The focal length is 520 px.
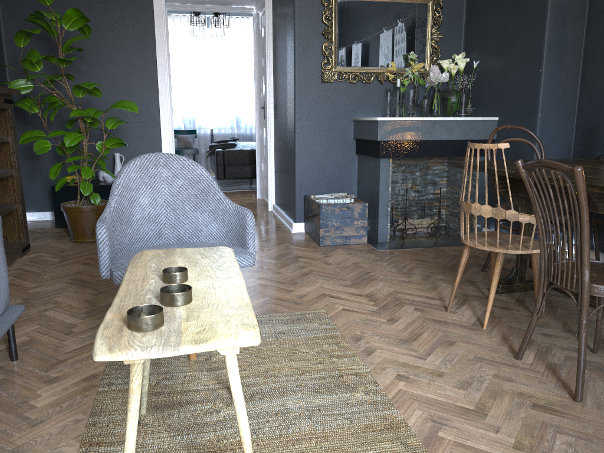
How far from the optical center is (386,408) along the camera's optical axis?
5.76ft

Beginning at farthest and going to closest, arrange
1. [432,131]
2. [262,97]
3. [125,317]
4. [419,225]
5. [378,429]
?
[262,97] > [419,225] > [432,131] > [378,429] > [125,317]

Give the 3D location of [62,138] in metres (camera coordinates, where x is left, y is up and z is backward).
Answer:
(2.32, 0.93, -5.06)

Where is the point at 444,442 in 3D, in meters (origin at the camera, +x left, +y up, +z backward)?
(-0.43, -0.63, -1.58)

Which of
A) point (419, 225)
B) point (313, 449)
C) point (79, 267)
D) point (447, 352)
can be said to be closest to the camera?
point (313, 449)

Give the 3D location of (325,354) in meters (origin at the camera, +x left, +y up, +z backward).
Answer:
(-0.10, -0.49, -2.17)

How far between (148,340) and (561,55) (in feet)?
11.7

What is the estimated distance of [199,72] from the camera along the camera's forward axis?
9.52 meters

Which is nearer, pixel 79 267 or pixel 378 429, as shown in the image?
pixel 378 429

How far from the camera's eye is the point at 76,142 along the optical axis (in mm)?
3891

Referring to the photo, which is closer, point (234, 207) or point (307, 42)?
point (234, 207)

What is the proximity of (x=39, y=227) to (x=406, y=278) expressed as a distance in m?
3.43

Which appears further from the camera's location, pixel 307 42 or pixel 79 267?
pixel 307 42

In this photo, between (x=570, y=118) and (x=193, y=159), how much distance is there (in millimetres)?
7155

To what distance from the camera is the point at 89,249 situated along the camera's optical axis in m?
3.96

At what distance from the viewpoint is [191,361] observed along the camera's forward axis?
2105 millimetres

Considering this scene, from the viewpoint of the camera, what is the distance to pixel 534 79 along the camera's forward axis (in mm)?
3641

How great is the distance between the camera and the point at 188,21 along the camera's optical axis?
9241 millimetres

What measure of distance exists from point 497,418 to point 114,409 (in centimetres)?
127

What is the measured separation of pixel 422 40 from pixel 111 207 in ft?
10.8

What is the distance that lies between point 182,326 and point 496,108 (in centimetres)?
372

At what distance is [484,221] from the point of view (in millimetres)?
4317

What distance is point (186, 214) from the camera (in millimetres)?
2386
